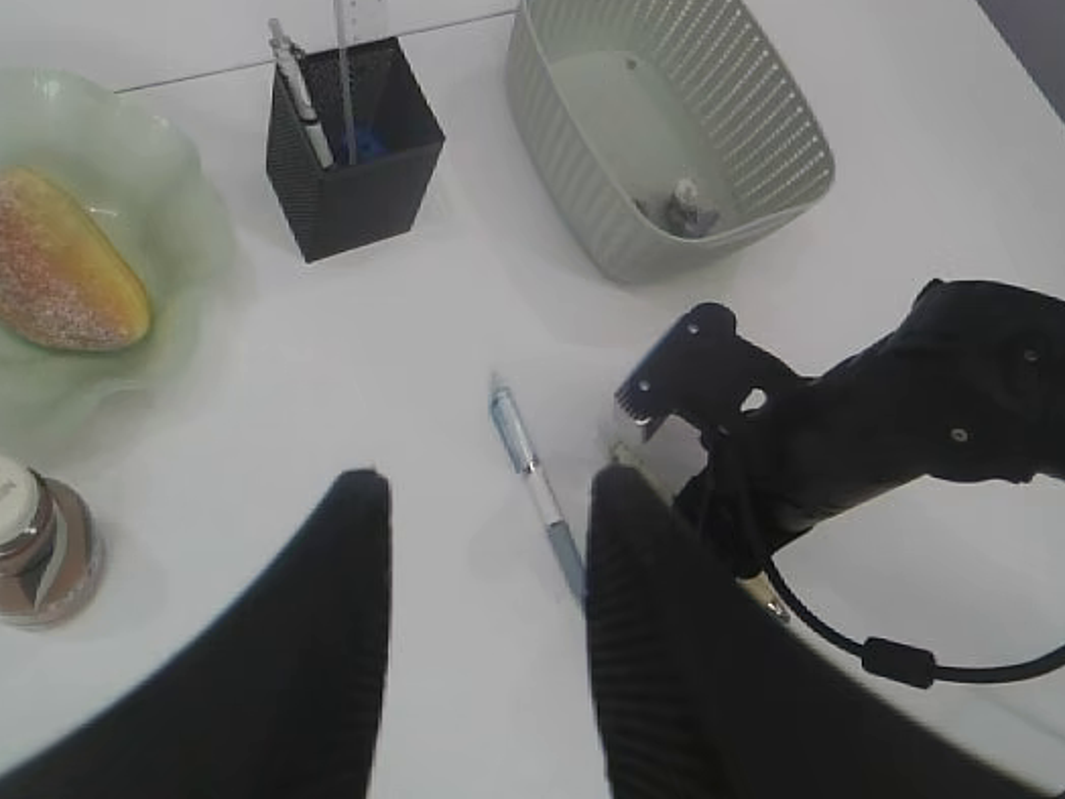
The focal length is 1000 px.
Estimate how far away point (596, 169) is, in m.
0.597
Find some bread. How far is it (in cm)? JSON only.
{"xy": [53, 279], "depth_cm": 50.9}
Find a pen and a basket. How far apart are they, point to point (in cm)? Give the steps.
Pen: at (505, 413), depth ≈ 59.6 cm
Basket: at (649, 82), depth ≈ 74.7 cm
Offset in the image plane ≈ 25.3 cm
Depth offset = 74.7 − 59.6 = 15.1 cm
Distance = √(offset in the image plane² + depth offset²) = √(25.3² + 15.1²) = 29.5 cm
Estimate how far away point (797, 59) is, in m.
0.799
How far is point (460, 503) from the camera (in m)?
0.575
